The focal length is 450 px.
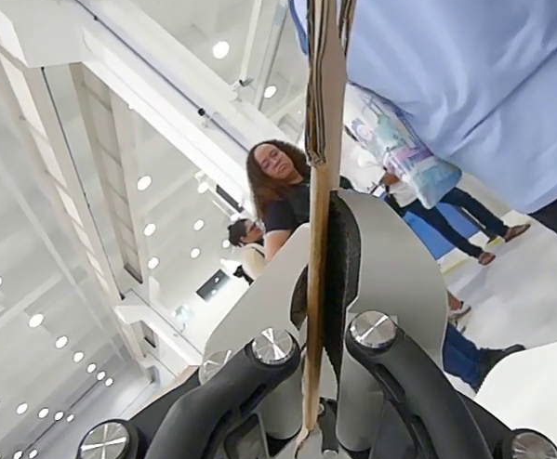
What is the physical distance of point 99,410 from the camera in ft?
21.782

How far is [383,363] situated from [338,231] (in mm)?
40

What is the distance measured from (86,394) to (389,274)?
300.35 inches

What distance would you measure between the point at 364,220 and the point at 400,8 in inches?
28.90

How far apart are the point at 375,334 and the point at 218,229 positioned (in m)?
6.205

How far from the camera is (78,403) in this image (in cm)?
675.4

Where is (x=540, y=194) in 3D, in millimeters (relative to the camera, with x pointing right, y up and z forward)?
(478, 62, 765)

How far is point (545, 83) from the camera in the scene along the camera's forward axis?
0.670 m

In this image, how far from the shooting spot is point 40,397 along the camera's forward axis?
21.818 feet

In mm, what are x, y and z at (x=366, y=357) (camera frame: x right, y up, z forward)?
(15, -24, 81)

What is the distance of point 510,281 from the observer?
2.832 meters

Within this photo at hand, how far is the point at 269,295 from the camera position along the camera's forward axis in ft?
0.349

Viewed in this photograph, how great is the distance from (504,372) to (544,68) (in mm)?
505

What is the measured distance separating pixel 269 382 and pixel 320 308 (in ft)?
0.119

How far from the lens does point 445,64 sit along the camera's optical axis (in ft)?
2.367

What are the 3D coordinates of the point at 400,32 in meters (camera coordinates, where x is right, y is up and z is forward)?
(0.202, 0.341, 0.740)

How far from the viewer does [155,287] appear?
20.460 ft

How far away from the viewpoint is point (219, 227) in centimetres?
621.5
